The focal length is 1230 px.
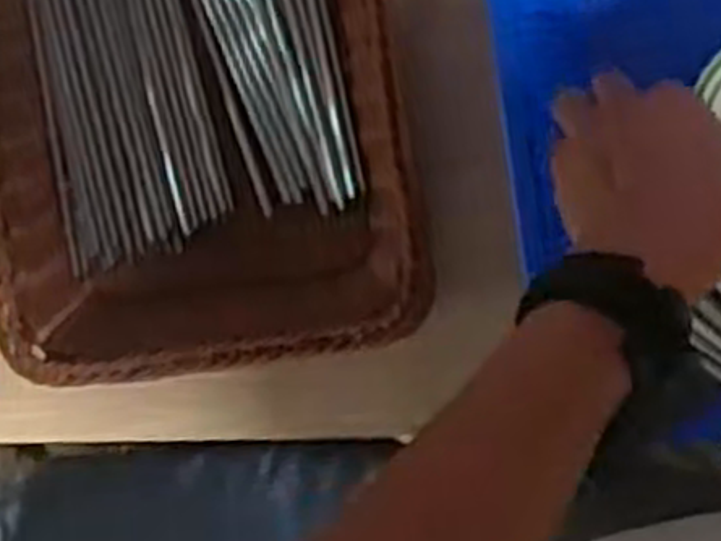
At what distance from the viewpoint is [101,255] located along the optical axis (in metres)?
0.700

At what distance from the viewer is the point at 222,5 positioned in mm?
685

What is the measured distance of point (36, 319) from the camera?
0.691m

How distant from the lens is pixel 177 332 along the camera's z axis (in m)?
0.698

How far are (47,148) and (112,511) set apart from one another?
18.40 inches

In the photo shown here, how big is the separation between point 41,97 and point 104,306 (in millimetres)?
122

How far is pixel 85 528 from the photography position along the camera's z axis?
3.543ft

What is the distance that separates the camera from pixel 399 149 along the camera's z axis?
0.642 m

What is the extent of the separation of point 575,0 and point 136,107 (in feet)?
0.819

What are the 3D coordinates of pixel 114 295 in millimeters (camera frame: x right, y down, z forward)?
(-137, 13, 698)

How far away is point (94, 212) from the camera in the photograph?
0.698 metres

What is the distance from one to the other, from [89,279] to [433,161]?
206 mm

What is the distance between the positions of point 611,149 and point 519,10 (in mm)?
127

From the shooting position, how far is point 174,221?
2.281 feet

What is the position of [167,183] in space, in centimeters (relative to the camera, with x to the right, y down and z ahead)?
(-10.8, -4.9, 69.4)

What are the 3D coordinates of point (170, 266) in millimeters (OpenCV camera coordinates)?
(-106, -3, 696)

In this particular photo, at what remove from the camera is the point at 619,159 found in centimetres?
50.5

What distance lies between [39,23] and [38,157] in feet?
0.245
